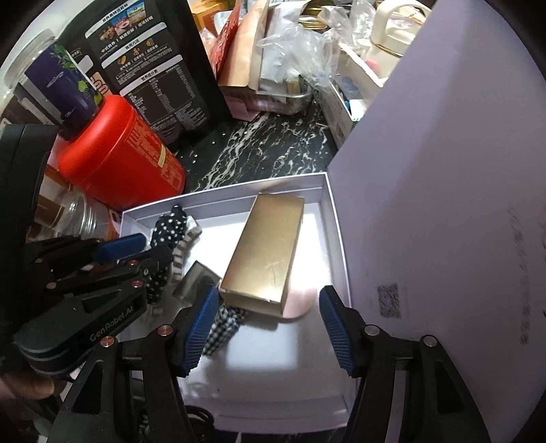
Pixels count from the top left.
Q: Along the viewing direction, how far away is the point at x=266, y=322? Round it.
A: In camera coordinates, the point at x=266, y=322 has a depth of 8 in.
Q: Which is nearer to the camera, would you say: the point at x=295, y=377 or the point at x=107, y=127?
A: In the depth comparison of the point at x=295, y=377 and the point at x=107, y=127, the closer one is the point at x=107, y=127.
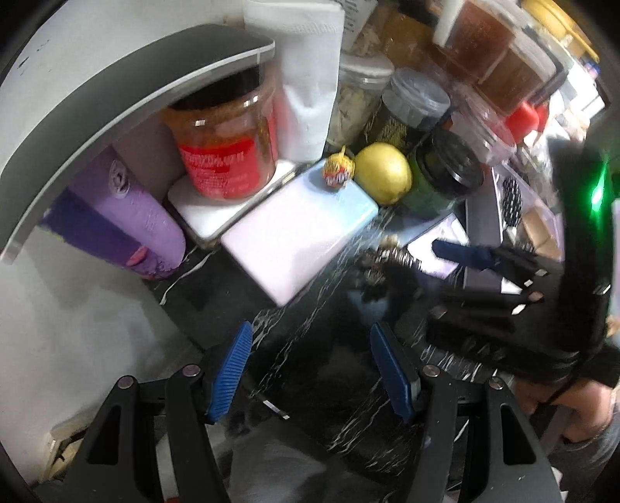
Q: Along the viewing direction, how far away is the point at x=370, y=459? Round it.
A: In camera coordinates, the point at x=370, y=459 has a depth of 7 in.
Q: Which is nearer to the camera, would you say: the point at x=154, y=336 or the point at x=385, y=446?
A: In the depth comparison of the point at x=154, y=336 and the point at x=385, y=446, the closer one is the point at x=385, y=446.
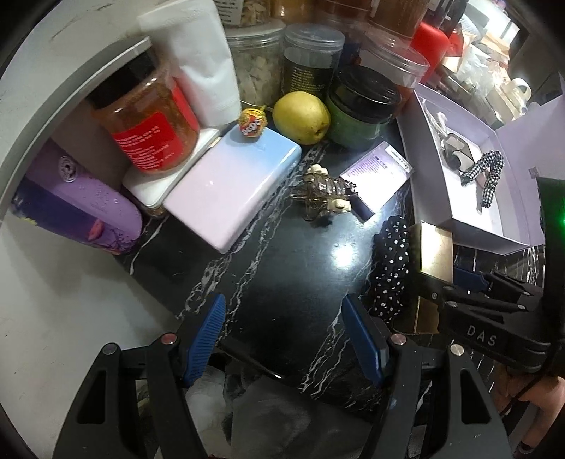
Q: Along the viewing direction, how far away is the point at x=380, y=197? Round it.
A: In camera coordinates, the point at x=380, y=197 has a depth of 8 in.
Q: Which is nearer to the camera, would you say: the point at x=432, y=96 or the point at x=183, y=359?
A: In the depth comparison of the point at x=432, y=96 and the point at x=183, y=359, the closer one is the point at x=183, y=359.
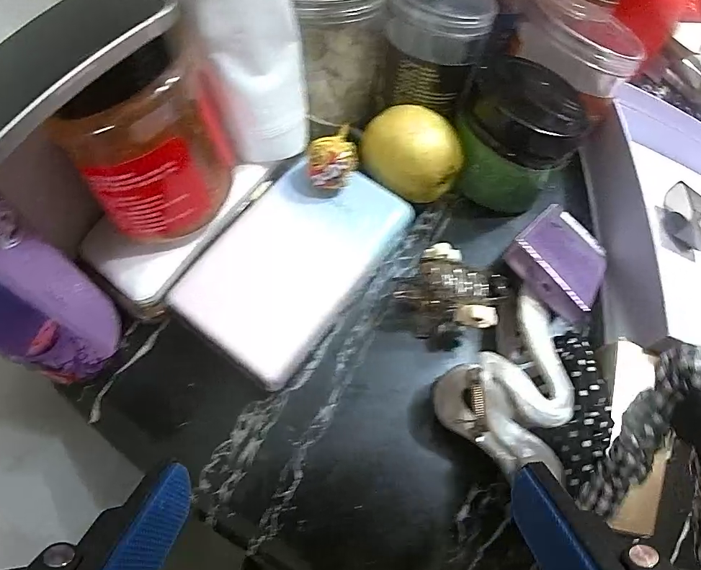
Q: Along the viewing direction, how far away is the point at x=92, y=37? Round it.
A: In camera coordinates, the point at x=92, y=37 has a depth of 4 in.
Q: Which is nearer to the camera, would you say: the point at x=365, y=207 or the point at x=692, y=154?
A: In the depth comparison of the point at x=365, y=207 and the point at x=692, y=154, the closer one is the point at x=365, y=207.
